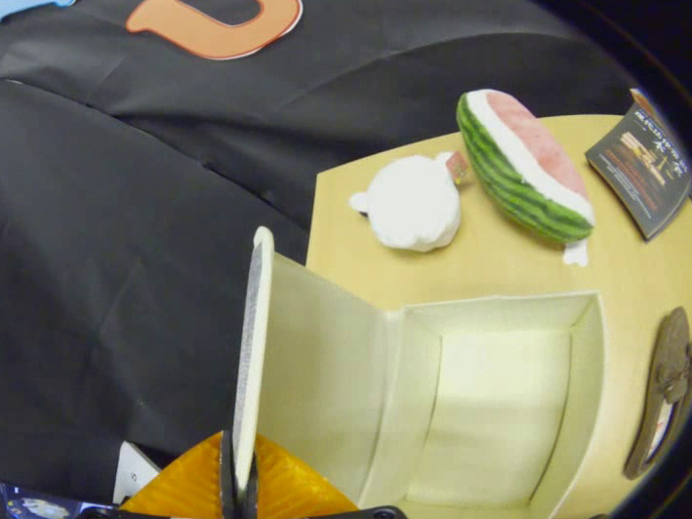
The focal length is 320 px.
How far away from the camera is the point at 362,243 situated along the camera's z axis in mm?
593

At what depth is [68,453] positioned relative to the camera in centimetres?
46.0

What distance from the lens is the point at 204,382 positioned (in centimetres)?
83.4

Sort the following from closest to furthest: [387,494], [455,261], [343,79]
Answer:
[387,494]
[455,261]
[343,79]

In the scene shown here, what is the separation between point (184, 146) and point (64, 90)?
42.2cm

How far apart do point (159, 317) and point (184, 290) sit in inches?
4.56

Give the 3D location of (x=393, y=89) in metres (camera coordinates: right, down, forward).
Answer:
(0.134, -0.411, 0.569)

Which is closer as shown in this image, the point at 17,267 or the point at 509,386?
the point at 509,386

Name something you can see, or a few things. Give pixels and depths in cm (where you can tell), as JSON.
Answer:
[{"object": "dark booklet", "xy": [647, 170]}, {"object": "brown shoe", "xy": [667, 384]}, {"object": "toy watermelon slice", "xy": [525, 165]}, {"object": "white box", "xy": [501, 409], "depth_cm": 31.1}, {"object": "wooden table", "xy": [496, 262], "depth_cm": 43.1}, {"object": "white plush toy", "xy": [413, 202], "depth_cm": 43.1}]

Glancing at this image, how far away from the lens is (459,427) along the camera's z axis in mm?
324

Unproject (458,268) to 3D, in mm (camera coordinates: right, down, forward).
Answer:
(175, 11, 462)

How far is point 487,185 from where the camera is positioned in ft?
1.321

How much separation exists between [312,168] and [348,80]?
333mm

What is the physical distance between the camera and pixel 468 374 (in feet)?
1.173

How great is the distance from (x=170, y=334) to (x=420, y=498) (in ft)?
2.572

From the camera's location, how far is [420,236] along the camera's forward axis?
1.421 ft

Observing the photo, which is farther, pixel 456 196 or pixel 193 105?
pixel 193 105

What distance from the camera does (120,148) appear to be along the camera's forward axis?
2.033 ft
